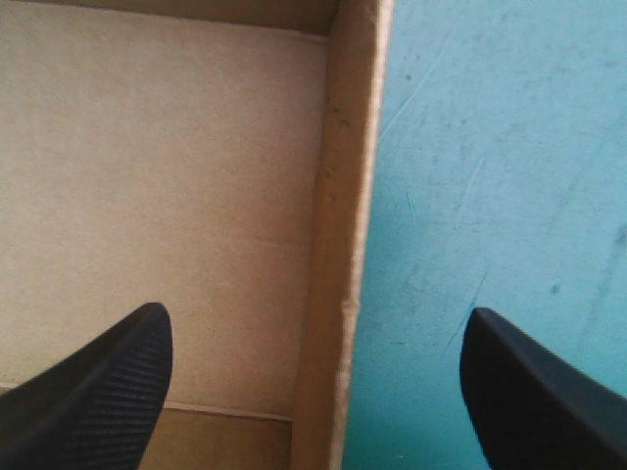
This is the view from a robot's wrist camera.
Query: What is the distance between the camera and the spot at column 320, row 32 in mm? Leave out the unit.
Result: 204
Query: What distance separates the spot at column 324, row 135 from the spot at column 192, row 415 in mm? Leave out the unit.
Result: 139
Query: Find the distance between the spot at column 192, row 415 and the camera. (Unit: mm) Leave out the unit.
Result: 221
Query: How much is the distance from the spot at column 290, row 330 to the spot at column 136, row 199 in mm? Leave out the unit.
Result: 90
